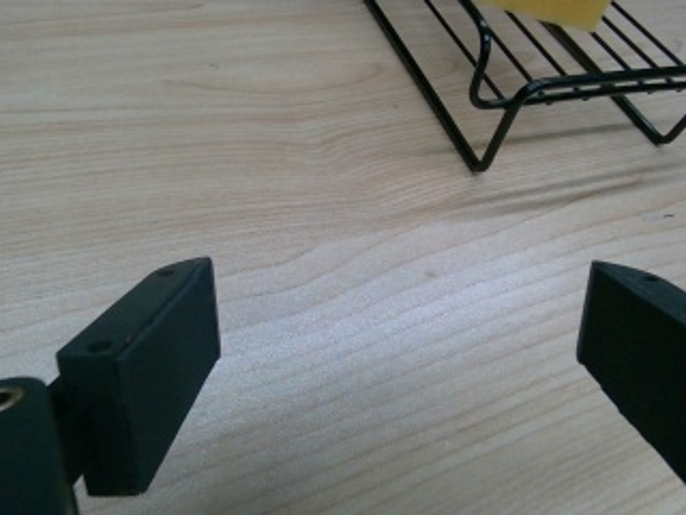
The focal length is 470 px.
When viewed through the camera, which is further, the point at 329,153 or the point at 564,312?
the point at 329,153

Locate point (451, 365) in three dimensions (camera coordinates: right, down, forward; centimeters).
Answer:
(3.4, 3.4, 14.4)

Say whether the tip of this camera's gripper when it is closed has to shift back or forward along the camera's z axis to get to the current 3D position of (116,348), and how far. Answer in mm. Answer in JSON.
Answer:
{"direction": "back", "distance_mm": 49}

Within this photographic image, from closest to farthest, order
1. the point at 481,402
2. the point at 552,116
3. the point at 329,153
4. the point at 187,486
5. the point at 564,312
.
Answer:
the point at 187,486
the point at 481,402
the point at 564,312
the point at 329,153
the point at 552,116

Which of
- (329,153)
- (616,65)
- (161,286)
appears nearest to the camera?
(161,286)

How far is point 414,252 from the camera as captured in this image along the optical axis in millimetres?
166

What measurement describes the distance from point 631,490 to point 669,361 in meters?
0.084

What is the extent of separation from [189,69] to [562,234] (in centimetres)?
17.1

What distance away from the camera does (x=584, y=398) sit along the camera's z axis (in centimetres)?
14.5

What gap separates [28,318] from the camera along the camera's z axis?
0.440ft

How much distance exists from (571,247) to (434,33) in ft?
0.465

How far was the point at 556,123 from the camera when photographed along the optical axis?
0.220 m

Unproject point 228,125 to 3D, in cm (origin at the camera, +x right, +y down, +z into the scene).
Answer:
(-4.6, -5.3, 18.7)

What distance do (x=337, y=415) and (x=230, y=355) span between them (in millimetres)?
36

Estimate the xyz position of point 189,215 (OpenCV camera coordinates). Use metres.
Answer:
(-0.053, -0.014, 0.161)

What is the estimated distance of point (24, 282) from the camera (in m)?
0.140

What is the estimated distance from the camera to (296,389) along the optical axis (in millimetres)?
134

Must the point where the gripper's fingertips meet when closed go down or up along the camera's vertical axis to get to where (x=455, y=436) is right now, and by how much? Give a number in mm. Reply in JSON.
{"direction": "down", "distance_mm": 44}

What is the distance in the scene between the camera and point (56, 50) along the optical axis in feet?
0.646

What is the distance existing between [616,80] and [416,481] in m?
0.152

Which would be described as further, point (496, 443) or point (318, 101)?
point (318, 101)

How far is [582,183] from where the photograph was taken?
0.199 metres

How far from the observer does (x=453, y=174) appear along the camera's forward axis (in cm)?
19.0

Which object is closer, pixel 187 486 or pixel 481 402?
pixel 187 486

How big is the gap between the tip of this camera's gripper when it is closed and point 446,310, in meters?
0.049

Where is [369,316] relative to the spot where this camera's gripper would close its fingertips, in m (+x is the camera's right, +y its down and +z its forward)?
(-0.004, 0.011, 0.037)

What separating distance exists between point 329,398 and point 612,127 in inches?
7.68
